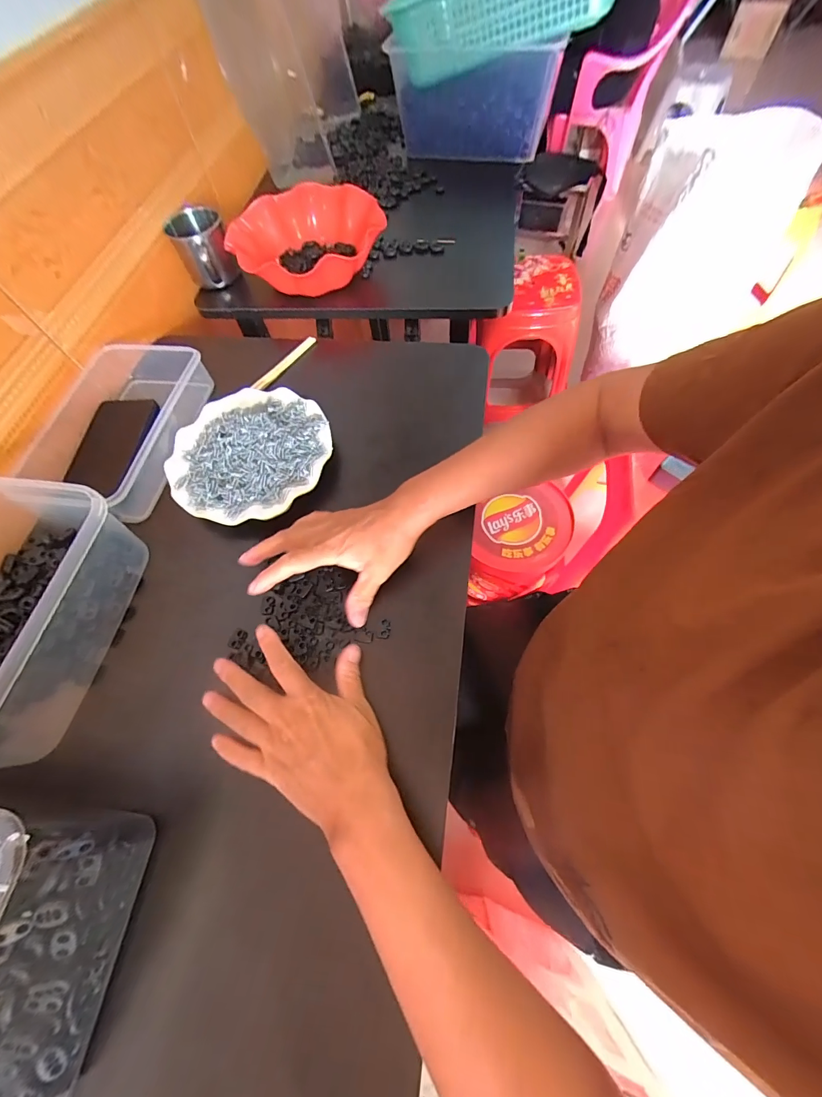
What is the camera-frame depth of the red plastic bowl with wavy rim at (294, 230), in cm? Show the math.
Edge pixels: (226, 230), (385, 230)
True span across the line of sight: about 24.1 cm
Span in pixels = 385 - 226 = 159 px
Focal length: about 390 px
Depth = focal length * true span / span in pixels = 390 * 24.1 / 159 = 59.1 cm
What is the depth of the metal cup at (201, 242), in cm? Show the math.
Edge pixels: (182, 207), (230, 286)
True span across the line of sight: about 14.2 cm
Span in pixels = sqrt((230 - 182)^2 + (286 - 207)^2) = 92 px
Depth = focal length * true span / span in pixels = 390 * 14.2 / 92 = 60.2 cm
